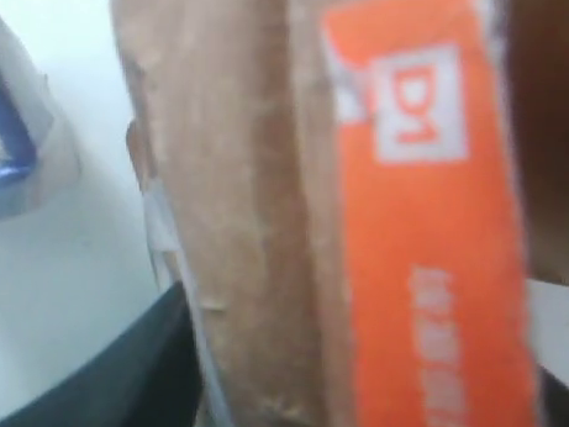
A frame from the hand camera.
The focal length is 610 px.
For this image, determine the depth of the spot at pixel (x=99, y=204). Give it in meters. 0.206 meters
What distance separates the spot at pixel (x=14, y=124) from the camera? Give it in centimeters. 10.3 centimeters
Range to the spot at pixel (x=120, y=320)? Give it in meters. 0.205 meters
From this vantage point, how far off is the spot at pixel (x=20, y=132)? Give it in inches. 4.1 inches
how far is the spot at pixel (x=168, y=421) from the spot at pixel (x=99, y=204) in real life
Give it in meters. 0.120 meters
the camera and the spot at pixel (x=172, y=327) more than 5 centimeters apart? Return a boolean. true
